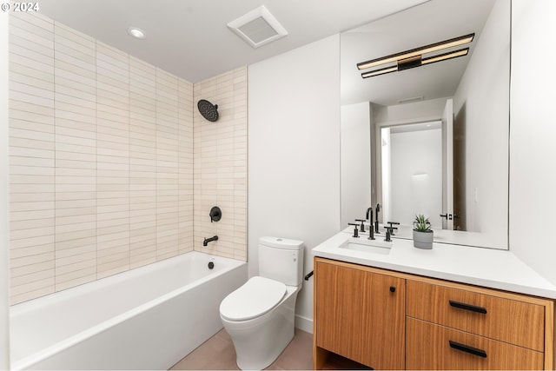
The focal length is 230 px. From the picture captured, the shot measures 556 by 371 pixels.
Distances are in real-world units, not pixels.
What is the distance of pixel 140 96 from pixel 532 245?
3.00 m

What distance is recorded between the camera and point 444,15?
4.85 feet

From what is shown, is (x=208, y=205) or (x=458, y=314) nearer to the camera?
(x=458, y=314)

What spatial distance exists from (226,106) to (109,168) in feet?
4.10

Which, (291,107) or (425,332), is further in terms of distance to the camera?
(291,107)

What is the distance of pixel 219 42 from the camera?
1943 millimetres

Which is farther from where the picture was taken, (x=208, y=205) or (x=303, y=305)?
(x=208, y=205)

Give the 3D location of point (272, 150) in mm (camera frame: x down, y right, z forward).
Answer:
(-334, -54, 2182)

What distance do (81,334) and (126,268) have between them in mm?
914

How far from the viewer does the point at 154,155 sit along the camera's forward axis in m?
2.34

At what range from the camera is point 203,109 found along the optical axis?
2.40 meters

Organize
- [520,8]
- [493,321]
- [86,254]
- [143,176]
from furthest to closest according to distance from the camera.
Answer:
[143,176] > [86,254] > [520,8] > [493,321]

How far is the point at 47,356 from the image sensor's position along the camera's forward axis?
1.08 m

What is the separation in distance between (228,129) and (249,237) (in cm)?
118

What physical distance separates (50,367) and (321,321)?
1.39 meters

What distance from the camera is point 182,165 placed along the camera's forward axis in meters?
2.62

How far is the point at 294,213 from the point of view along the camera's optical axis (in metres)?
2.07

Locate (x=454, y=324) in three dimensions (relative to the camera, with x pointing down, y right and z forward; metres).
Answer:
(0.63, 0.80, 1.03)

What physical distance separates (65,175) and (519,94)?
293cm

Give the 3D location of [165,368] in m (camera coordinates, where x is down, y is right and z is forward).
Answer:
(1.25, -0.77, 1.55)

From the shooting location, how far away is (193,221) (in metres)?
2.74

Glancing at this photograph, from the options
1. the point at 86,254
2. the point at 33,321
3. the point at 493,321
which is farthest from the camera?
the point at 86,254

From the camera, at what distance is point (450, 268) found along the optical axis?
1078 mm
